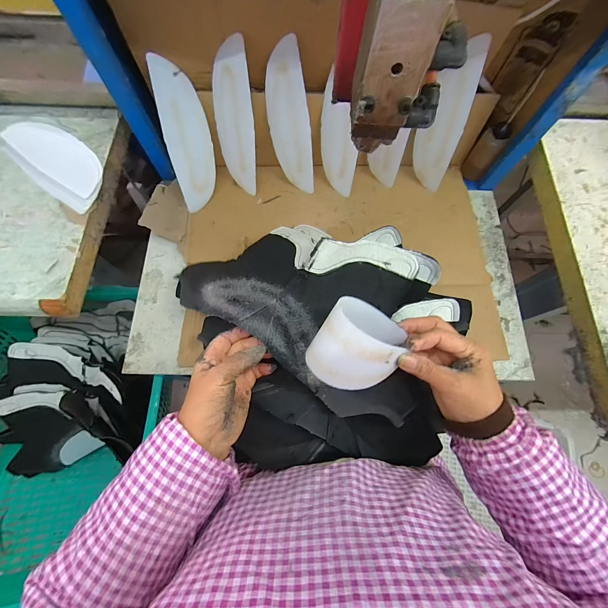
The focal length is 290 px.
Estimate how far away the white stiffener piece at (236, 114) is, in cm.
47.9
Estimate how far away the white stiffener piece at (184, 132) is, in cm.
48.2
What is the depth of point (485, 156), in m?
0.509
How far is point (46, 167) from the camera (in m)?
0.489
